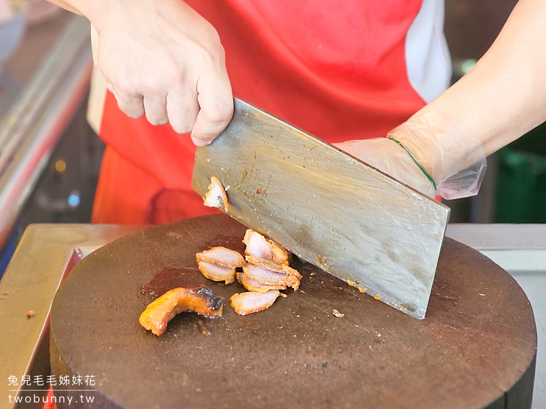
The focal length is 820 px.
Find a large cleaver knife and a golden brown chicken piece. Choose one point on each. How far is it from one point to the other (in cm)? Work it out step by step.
Large cleaver knife: pixel (327, 207), depth ≈ 70.9 cm
Golden brown chicken piece: pixel (179, 305), depth ≈ 67.0 cm
Gap across the image ≈ 14.7 cm
Depth gap = 70.9 − 67.0 = 3.9 cm
Straight-line distance = √(gap across the image² + depth gap²) = √(14.7² + 3.9²) = 15.2 cm
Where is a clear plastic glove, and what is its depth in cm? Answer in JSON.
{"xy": [426, 154], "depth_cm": 77.3}
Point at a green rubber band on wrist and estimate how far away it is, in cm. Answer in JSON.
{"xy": [417, 163], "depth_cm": 77.1}
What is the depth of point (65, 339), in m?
0.64
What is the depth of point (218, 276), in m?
0.73
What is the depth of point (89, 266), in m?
0.73
